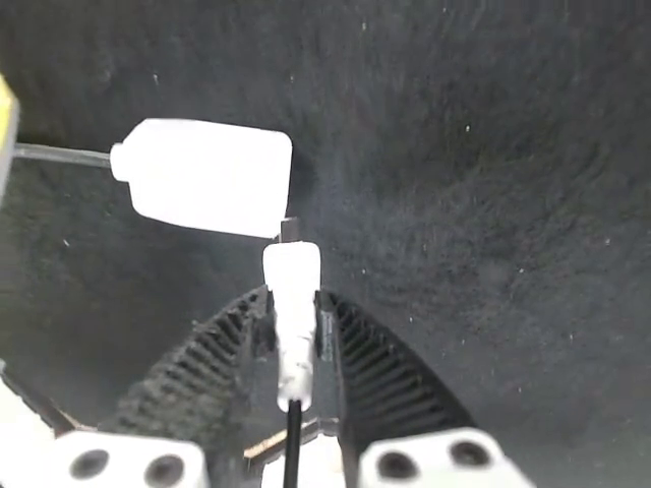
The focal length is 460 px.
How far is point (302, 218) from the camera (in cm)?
16.9
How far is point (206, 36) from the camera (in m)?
0.133
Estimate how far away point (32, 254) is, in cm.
18.3
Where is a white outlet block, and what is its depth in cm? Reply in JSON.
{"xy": [209, 188], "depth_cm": 14.1}
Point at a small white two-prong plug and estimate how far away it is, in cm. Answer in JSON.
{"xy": [292, 295], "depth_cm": 12.8}
